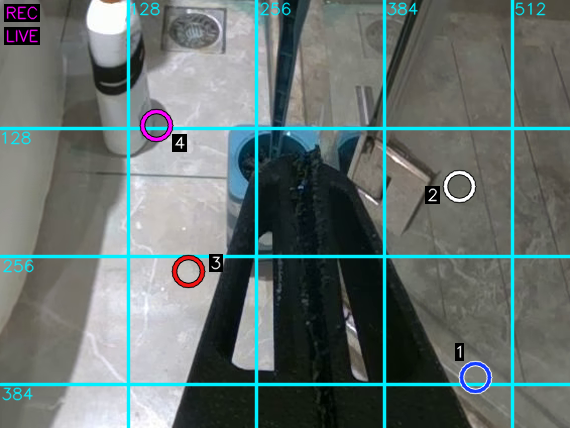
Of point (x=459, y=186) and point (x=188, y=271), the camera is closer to point (x=459, y=186).
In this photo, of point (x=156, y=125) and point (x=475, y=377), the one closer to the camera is point (x=475, y=377).
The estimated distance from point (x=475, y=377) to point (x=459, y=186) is 25.6cm.
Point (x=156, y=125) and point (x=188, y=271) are 20.6cm apart.
